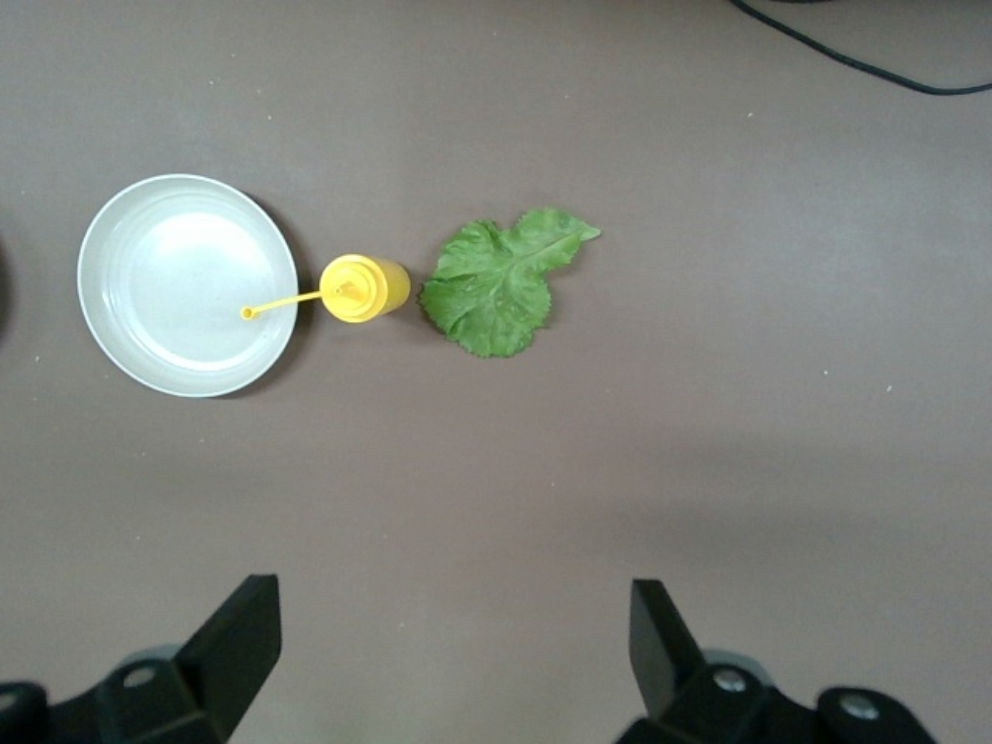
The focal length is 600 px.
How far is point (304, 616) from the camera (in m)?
0.612
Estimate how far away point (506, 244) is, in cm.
54.1
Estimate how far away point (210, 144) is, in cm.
53.9
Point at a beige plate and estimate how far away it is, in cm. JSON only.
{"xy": [189, 284], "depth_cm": 55.3}
